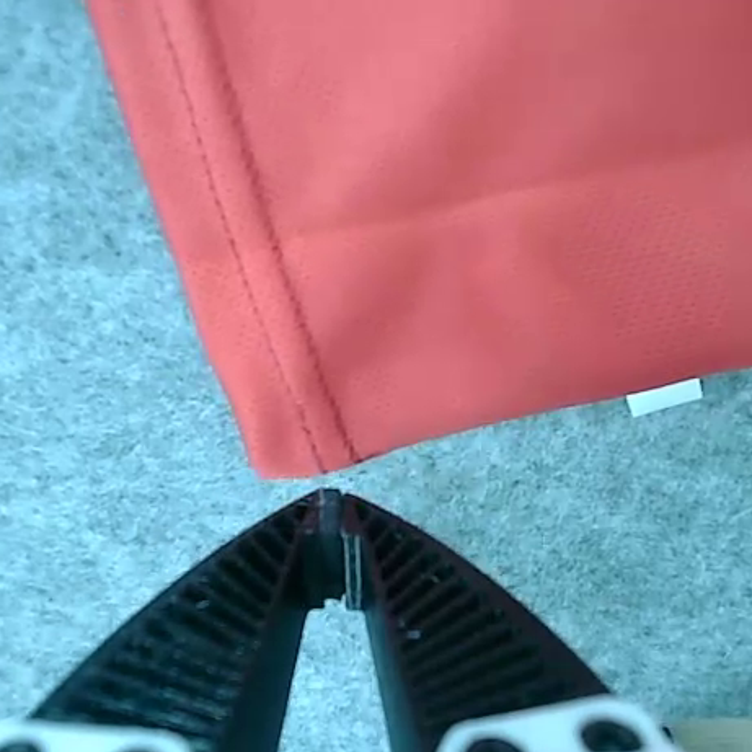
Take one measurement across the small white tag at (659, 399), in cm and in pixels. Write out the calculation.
True size ≈ 1.5 cm
Edge pixels: (628, 407), (702, 388)
Size in the image = √((702 - 628)² + (407 - 388)²) = 76 px
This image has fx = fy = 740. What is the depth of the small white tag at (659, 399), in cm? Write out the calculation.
Distance = focal length × true size / size in the image = 740 × 1.5 / 76 = 14.6 cm
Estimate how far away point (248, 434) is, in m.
0.147
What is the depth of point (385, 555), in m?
0.112
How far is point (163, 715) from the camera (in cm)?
8.0
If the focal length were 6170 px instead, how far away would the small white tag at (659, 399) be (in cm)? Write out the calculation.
Distance = focal length × true size / size in the image = 6170 × 1.5 / 76 = 121.8 cm
